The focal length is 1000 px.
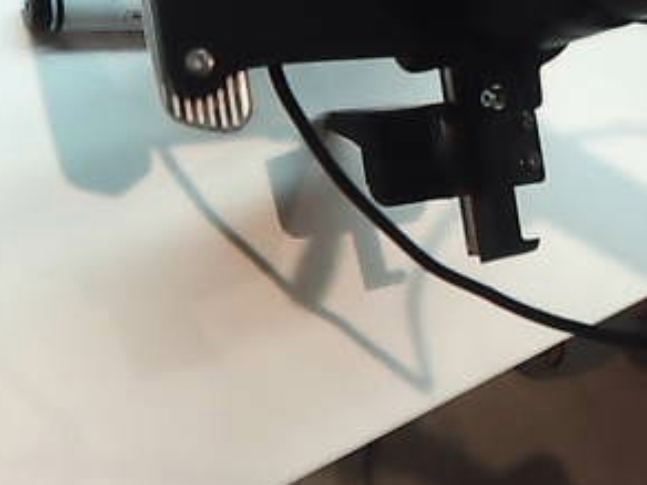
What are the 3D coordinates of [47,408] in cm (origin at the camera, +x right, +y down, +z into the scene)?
(-8.3, 5.0, 31.4)

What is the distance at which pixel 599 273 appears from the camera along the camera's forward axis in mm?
414

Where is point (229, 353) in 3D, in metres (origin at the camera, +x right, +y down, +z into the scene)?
(-0.031, 0.037, 0.341)

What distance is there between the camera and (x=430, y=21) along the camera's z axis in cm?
26.0

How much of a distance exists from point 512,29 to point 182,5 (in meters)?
0.08

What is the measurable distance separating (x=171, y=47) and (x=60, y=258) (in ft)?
0.39

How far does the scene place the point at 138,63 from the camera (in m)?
0.35

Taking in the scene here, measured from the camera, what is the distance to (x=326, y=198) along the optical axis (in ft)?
1.21

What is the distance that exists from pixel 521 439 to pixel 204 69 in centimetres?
115.4

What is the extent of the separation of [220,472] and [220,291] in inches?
2.32

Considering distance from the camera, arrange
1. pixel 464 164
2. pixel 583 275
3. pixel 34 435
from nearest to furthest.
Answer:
pixel 464 164, pixel 34 435, pixel 583 275

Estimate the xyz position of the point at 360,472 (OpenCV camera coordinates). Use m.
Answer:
(0.044, 0.272, 1.208)

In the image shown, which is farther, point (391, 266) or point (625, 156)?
point (625, 156)

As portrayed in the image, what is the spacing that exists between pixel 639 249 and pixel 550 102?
0.243 feet

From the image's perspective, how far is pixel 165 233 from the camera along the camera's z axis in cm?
34.2

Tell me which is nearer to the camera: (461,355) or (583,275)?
(461,355)

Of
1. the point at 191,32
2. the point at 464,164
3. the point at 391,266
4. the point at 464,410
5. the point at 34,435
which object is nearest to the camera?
the point at 191,32

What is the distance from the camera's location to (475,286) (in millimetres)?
375

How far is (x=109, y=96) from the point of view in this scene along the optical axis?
0.34 meters

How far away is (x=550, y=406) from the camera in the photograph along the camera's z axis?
134.4 centimetres

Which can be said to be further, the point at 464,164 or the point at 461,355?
the point at 461,355

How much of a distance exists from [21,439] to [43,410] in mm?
10

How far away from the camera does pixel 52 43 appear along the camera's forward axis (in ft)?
1.12
